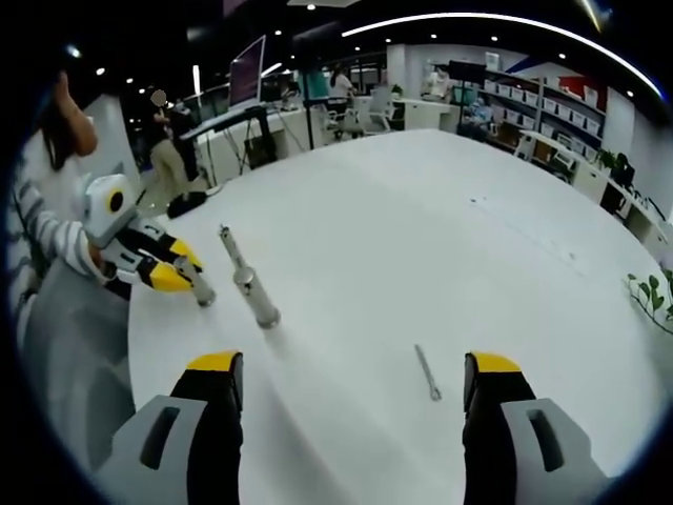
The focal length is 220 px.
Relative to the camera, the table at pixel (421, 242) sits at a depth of 0.276 metres.
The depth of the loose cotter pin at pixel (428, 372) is 0.156 metres.
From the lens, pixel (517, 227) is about 0.292 metres away.
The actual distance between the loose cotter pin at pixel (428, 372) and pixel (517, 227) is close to 0.296 metres.
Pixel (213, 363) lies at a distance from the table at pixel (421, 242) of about 0.259 metres.
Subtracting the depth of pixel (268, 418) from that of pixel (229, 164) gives 1.612 metres.
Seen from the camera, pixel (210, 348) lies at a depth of 0.179 metres.
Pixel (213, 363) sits 0.082 metres from the camera.
